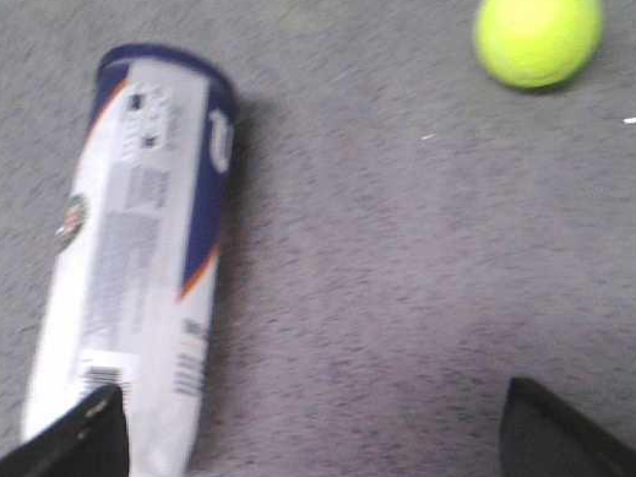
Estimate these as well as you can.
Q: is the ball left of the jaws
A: no
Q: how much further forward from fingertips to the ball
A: roughly 26.4 centimetres
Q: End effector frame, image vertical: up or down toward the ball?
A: up
